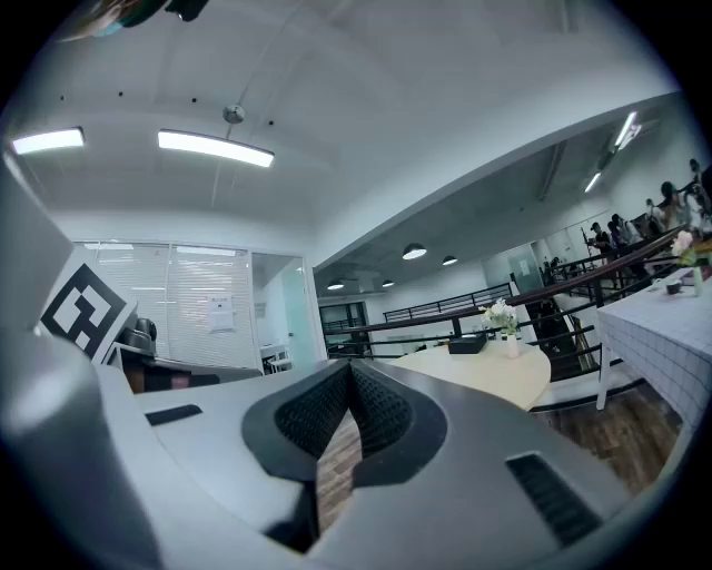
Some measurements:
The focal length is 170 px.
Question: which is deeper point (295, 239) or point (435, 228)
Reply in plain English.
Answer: Between point (295, 239) and point (435, 228), the more distant from the lens is point (435, 228).

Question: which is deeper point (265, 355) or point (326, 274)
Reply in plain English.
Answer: Between point (265, 355) and point (326, 274), the more distant from the lens is point (326, 274).

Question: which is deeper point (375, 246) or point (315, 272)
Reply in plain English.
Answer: Between point (375, 246) and point (315, 272), the more distant from the lens is point (375, 246).

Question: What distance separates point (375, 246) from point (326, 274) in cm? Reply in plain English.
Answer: The actual distance between point (375, 246) and point (326, 274) is close to 193 centimetres.

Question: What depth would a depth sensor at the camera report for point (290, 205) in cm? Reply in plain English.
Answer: Along the camera's viewing axis, point (290, 205) is 279 centimetres out.

